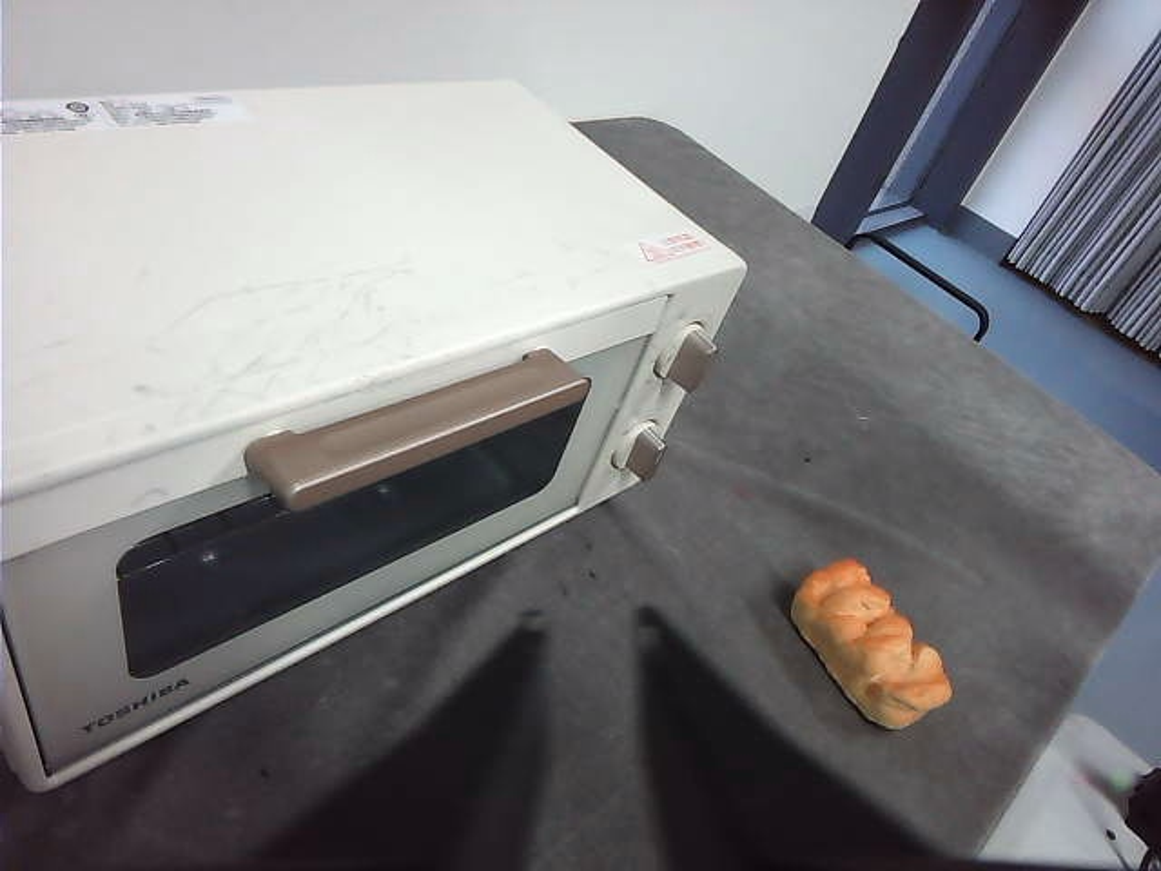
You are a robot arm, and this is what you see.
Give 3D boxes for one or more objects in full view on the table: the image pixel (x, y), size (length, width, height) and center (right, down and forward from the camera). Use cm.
braided bread loaf: [869, 648]; [10.1, 4.7, 4.6]; [17.5, 13.3, 51.4] cm

